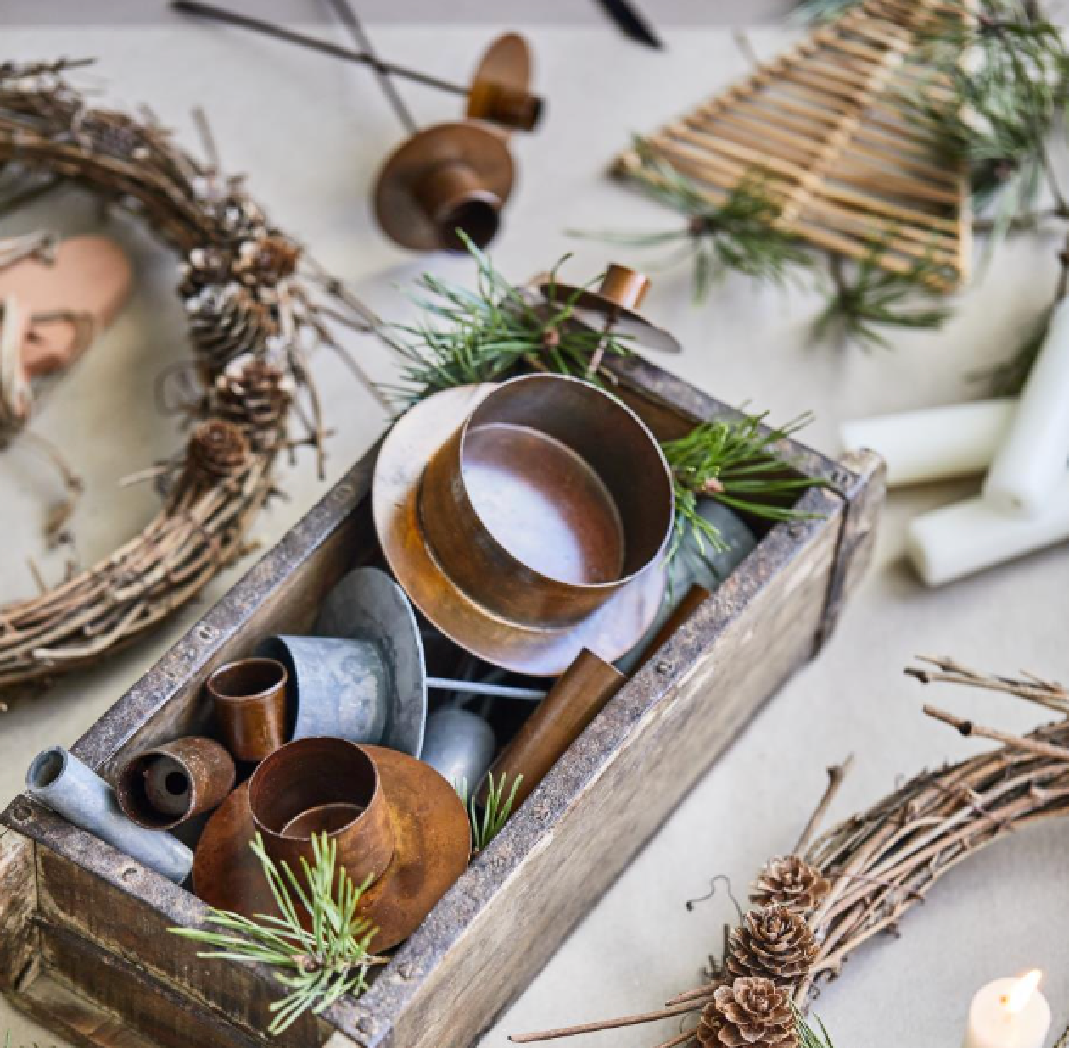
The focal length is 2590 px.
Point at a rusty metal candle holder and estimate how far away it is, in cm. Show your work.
Position in the image: (526, 521)
Edge pixels: (404, 416), (649, 623)
Size in the image = sqrt((649 - 404)**2 + (623 - 416)**2) = 321 px
Physical size ~ 9.8 cm
Distance = focal length * physical size / size in the image = 2590 * 9.8 / 321 = 79.1 cm
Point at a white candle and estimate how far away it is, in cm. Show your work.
Position in the image: (934, 440)
Edge pixels: (844, 450), (1008, 429)
Size in the image = sqrt((1008 - 844)**2 + (450 - 429)**2) = 165 px
Physical size ~ 5.9 cm
Distance = focal length * physical size / size in the image = 2590 * 5.9 / 165 = 92.6 cm
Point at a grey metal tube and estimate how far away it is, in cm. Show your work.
Position in the image: (102, 813)
Edge pixels: (33, 762), (189, 874)
Size in the image = sqrt((189 - 33)**2 + (874 - 762)**2) = 192 px
Physical size ~ 5.2 cm
Distance = focal length * physical size / size in the image = 2590 * 5.2 / 192 = 70.1 cm
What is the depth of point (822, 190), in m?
1.022
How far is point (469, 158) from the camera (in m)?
0.965
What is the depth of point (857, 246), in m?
1.006
